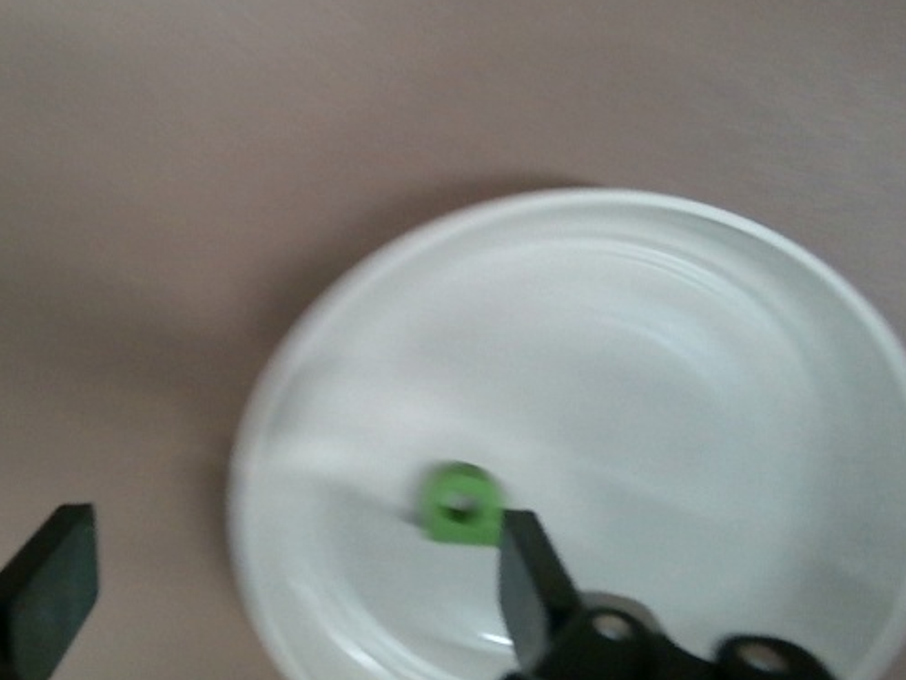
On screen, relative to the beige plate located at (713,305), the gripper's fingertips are lower.
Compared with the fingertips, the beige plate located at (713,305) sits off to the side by 11.6 centimetres right.
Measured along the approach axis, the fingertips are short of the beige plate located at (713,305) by 4.3 centimetres.
